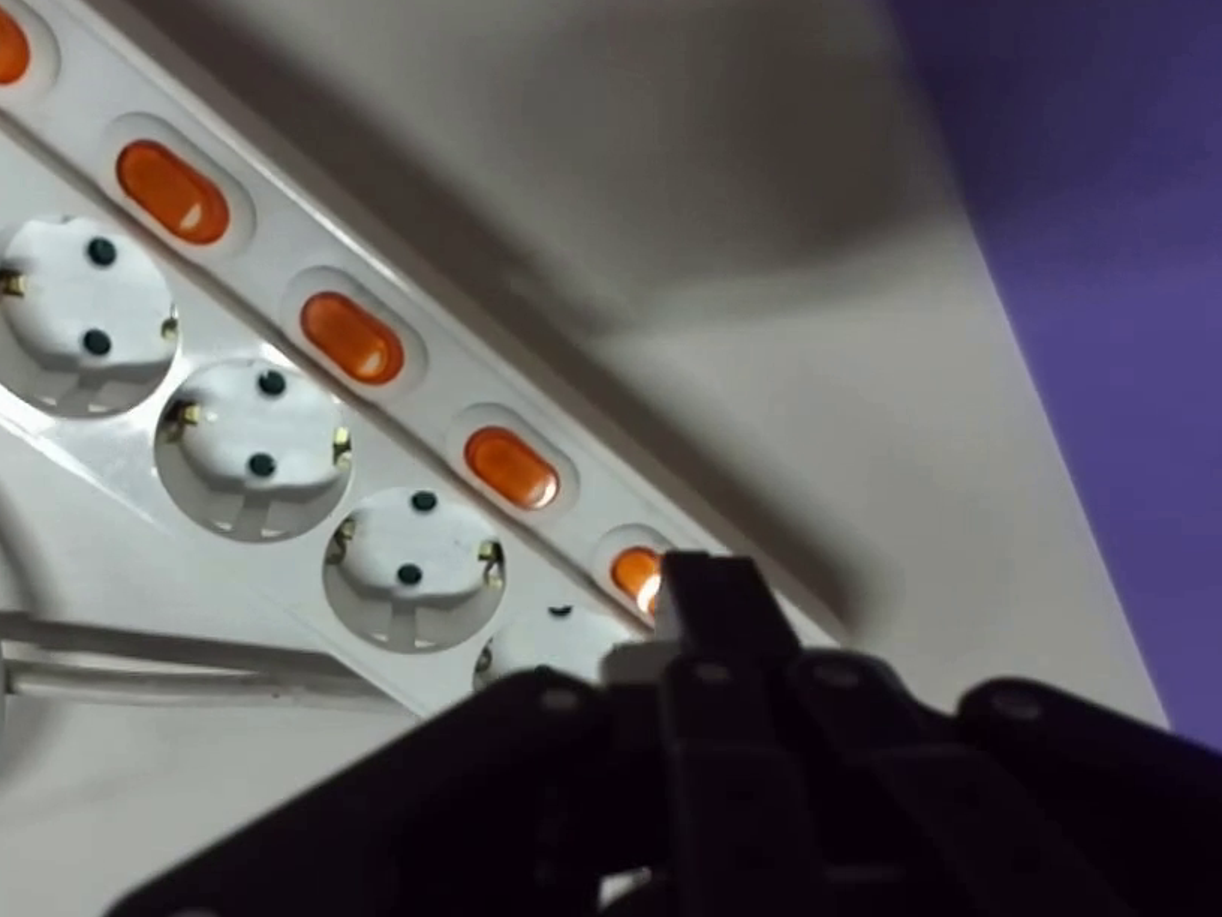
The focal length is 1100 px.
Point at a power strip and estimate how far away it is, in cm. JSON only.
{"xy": [274, 399], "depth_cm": 23.4}
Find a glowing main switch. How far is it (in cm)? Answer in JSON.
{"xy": [160, 182], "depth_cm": 20.1}
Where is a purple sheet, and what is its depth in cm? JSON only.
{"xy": [1206, 107], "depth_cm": 24.3}
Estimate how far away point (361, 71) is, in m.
0.229
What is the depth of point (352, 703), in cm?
28.3
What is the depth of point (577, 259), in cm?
24.8
